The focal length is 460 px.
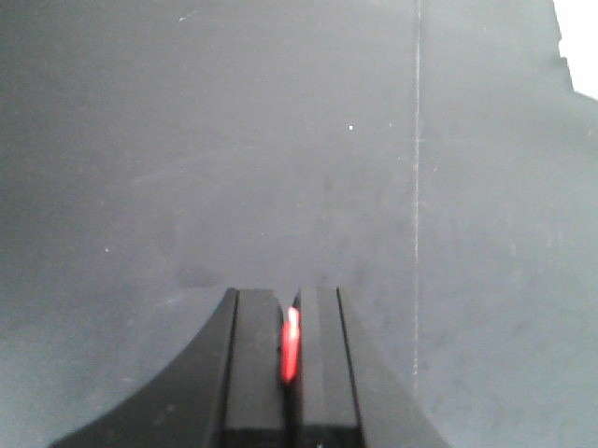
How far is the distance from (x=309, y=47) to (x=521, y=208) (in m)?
0.19

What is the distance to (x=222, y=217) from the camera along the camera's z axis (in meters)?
0.25

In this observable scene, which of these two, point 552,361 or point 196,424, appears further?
point 552,361

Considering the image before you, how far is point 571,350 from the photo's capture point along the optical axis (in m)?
0.27

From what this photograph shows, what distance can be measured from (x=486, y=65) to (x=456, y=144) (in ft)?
0.35

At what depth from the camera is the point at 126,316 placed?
0.21 meters

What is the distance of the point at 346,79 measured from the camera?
335 mm

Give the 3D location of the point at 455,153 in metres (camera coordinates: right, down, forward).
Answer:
(0.118, -0.036, 0.328)

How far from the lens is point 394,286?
260mm

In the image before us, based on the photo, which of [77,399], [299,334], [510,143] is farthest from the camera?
[510,143]

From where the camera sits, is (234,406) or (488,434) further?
(488,434)

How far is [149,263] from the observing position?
0.23 metres

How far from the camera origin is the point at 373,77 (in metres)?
0.34

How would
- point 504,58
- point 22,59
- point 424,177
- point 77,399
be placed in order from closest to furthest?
point 77,399, point 22,59, point 424,177, point 504,58

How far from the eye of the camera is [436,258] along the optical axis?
10.95 inches

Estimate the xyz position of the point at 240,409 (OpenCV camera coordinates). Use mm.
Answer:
(-8, 33, 75)

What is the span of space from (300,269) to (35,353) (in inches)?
5.03

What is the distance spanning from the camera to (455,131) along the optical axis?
1.116 ft

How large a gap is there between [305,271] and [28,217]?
13.9 centimetres

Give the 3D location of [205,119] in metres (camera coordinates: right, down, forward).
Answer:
(-0.051, -0.052, 0.281)

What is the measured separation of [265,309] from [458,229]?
0.22 m

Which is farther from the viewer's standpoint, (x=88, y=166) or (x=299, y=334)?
(x=88, y=166)

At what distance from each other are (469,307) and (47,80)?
0.27 meters
